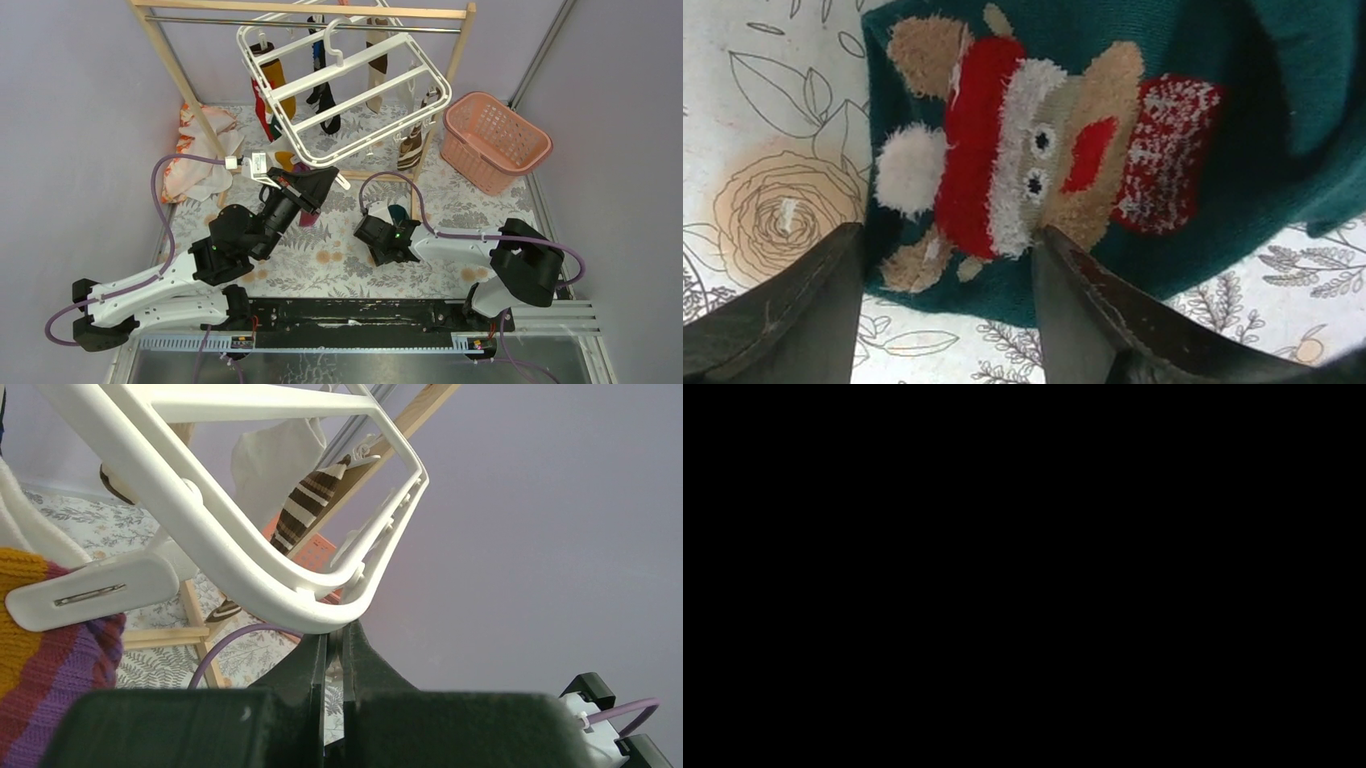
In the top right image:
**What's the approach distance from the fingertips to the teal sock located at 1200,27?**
3.3 centimeters

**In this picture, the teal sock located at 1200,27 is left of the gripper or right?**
right

